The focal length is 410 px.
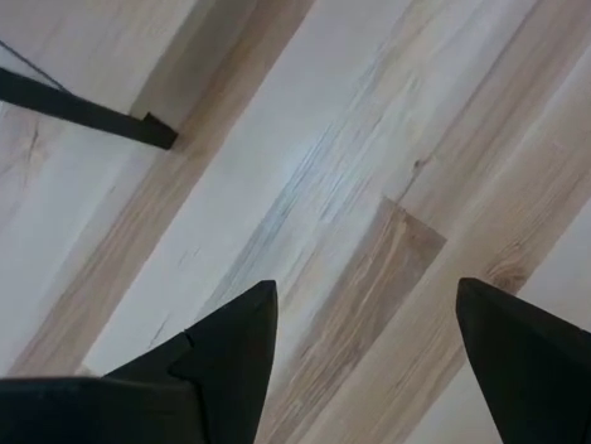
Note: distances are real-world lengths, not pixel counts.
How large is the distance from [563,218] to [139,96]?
0.702ft

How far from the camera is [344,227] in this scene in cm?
21.8

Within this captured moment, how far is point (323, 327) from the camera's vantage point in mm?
221

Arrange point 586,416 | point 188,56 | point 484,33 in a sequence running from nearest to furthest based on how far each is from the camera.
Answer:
point 586,416 → point 484,33 → point 188,56

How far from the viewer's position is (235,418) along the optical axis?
0.074 metres

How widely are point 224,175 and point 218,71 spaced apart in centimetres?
5.9

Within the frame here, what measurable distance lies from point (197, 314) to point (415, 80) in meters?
0.176

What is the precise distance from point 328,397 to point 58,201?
0.646 feet

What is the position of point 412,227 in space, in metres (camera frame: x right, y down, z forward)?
(0.062, 0.003, 0.210)

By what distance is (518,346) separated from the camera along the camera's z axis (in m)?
0.073

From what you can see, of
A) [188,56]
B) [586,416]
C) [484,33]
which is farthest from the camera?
[188,56]

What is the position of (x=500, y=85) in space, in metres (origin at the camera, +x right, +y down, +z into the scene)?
(0.105, -0.070, 0.200)

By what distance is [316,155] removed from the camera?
222 millimetres

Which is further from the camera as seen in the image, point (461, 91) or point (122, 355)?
point (122, 355)

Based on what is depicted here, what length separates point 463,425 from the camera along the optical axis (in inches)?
8.03

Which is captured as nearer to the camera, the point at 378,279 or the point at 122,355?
the point at 378,279

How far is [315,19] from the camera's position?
222 millimetres

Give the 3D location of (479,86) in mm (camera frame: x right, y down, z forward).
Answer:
(95, -70, 202)

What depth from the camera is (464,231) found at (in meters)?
0.204

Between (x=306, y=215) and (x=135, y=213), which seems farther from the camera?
(x=135, y=213)

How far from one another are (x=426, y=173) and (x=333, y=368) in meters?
0.116

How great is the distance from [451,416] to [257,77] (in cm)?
21.0

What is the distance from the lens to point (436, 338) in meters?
0.207
